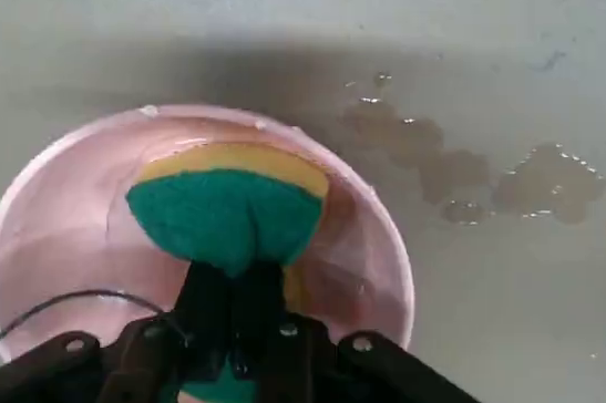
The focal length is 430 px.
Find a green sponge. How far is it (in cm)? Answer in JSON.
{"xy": [221, 212], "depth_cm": 13.7}
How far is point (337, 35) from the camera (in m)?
0.16
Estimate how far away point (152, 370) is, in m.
0.09
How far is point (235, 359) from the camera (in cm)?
11.2
